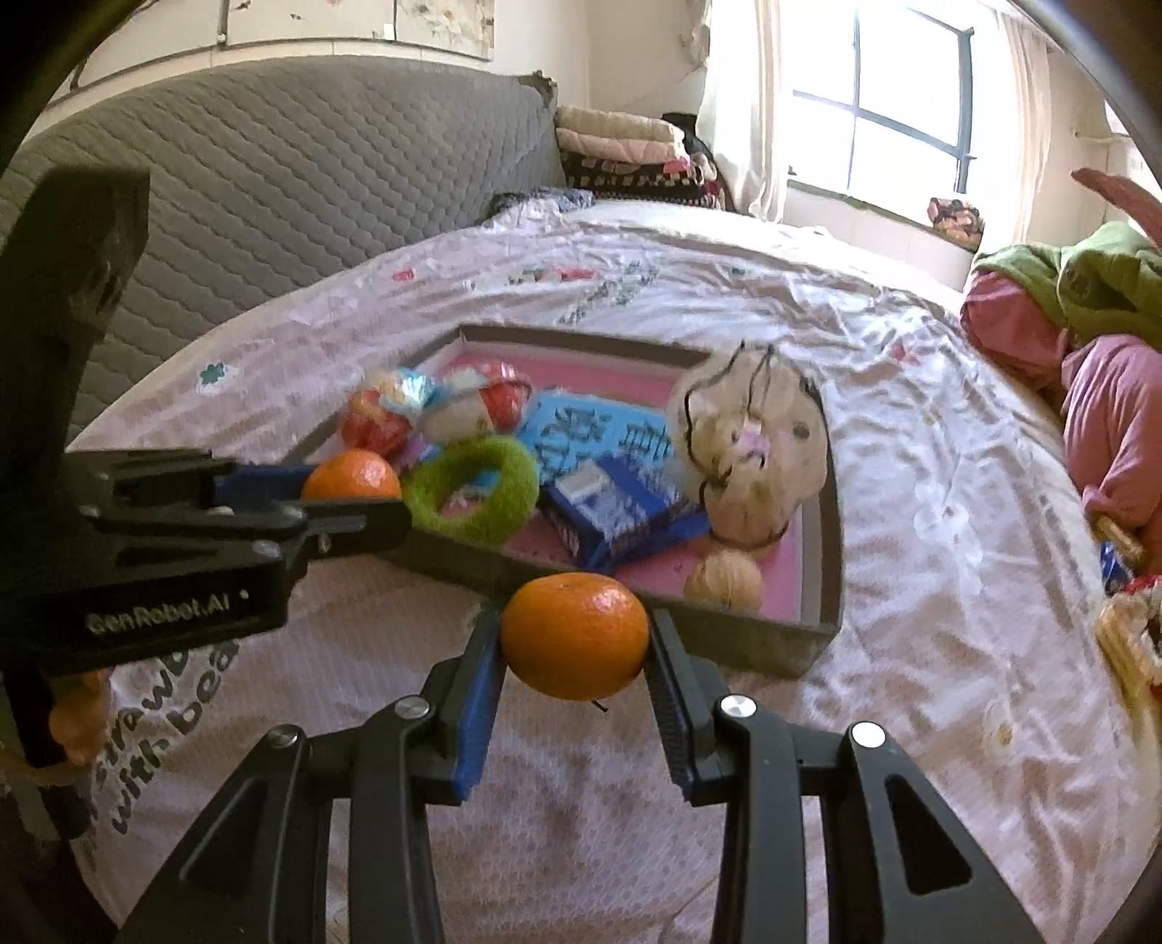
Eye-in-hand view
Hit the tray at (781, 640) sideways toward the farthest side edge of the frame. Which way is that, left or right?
left
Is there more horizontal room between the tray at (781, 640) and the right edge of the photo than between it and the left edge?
no
